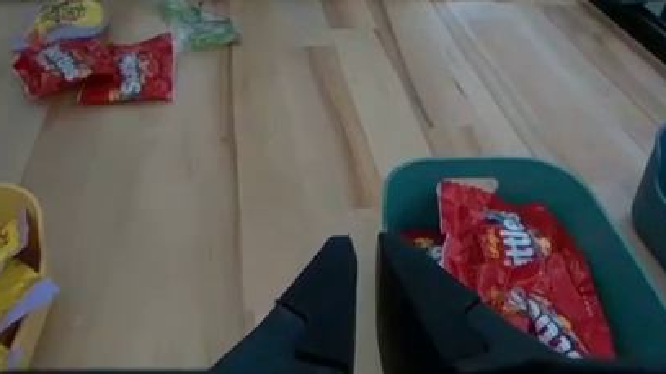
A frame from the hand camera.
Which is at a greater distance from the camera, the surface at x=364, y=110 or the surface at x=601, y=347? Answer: The surface at x=364, y=110.
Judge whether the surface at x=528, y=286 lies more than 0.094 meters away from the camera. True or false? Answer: True.
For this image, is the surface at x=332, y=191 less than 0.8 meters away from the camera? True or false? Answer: True.
